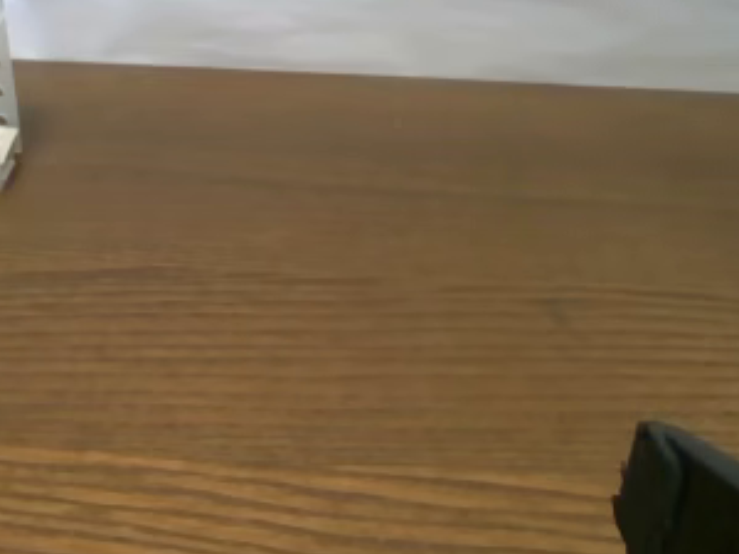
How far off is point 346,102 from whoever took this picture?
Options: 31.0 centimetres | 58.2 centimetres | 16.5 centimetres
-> 58.2 centimetres
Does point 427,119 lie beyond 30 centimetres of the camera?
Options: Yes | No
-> Yes
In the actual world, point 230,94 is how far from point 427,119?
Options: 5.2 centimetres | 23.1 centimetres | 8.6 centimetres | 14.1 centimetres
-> 14.1 centimetres
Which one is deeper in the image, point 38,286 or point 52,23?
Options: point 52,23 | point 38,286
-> point 52,23
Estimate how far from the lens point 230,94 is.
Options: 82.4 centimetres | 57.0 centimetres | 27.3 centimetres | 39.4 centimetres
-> 57.0 centimetres
